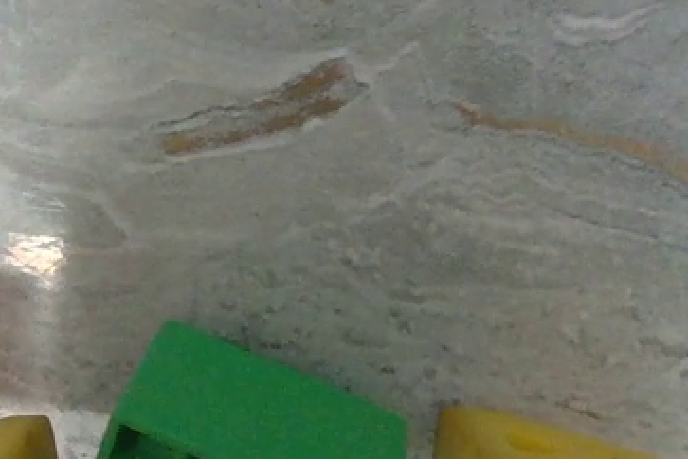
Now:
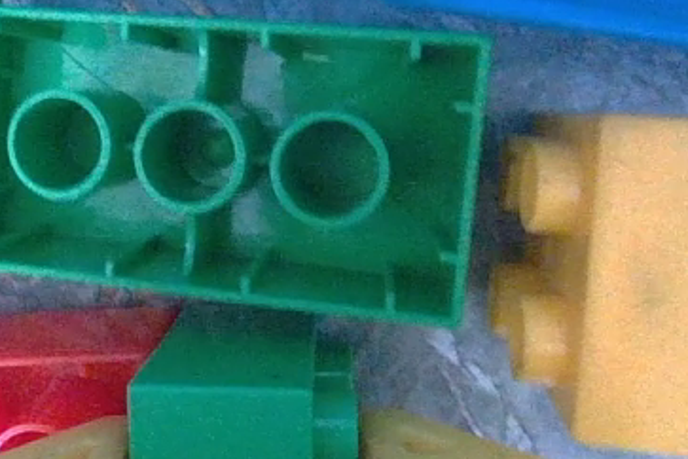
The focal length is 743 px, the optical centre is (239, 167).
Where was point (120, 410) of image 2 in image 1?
moved
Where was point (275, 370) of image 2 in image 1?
moved
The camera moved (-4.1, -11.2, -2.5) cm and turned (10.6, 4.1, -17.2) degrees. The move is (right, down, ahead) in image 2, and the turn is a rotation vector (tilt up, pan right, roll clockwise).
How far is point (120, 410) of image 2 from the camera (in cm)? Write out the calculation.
Match in image 1: it moved, so can't triangulate
Estimated depth ~ 9.5 cm
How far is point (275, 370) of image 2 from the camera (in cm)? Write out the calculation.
Match in image 1: it moved, so can't triangulate
Estimated depth ~ 8.0 cm
